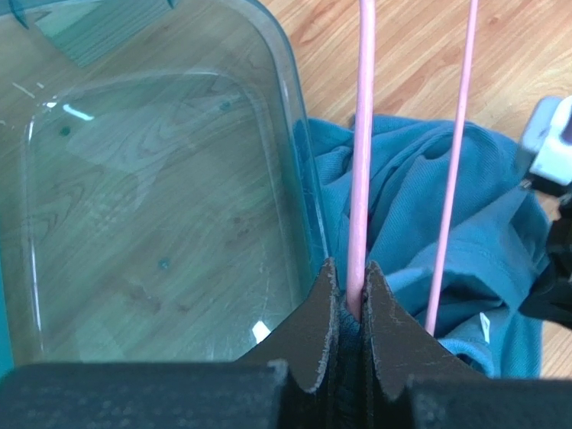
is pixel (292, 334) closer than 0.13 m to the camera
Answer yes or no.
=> yes
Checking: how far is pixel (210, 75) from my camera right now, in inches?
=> about 16.5 in
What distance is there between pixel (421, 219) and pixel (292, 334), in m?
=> about 0.258 m
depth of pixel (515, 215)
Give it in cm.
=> about 33.8 cm
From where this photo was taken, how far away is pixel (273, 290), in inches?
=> about 15.4 in
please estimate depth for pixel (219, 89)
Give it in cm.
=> about 41.6 cm
